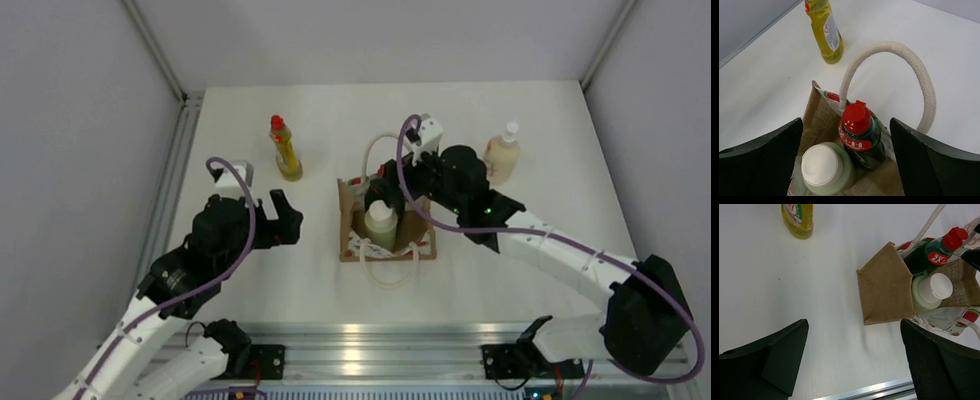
How far apart are the jaw tips and the red cap at (x=856, y=118)? (in inches) Use a full sentence.
From the end effector fingertips to the red cap at (x=856, y=118) it is 0.5 inches.
